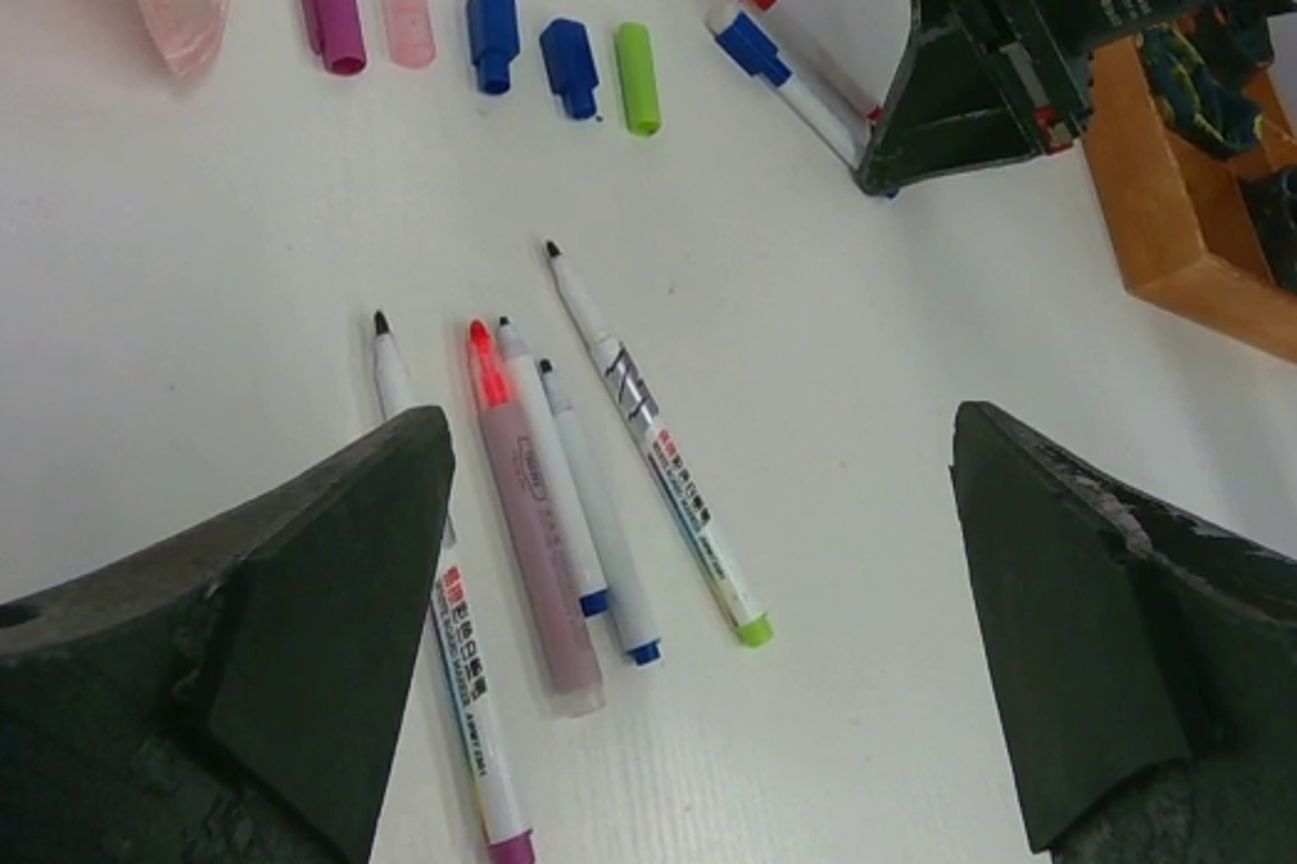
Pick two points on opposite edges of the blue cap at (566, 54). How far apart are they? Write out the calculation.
Physical size ≈ 3.6 cm
Edges: (558, 18), (583, 119)
Apparent size = √((583 - 558)² + (119 - 18)²) = 104 px
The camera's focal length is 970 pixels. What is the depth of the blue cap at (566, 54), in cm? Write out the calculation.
Depth = focal length × physical size / apparent size = 970 × 3.6 / 104 = 33.6 cm
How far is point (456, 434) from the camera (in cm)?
25.2
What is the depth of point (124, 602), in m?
0.076
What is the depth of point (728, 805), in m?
0.261
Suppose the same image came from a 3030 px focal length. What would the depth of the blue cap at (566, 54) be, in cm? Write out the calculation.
Depth = focal length × physical size / apparent size = 3030 × 3.6 / 104 = 104.9 cm
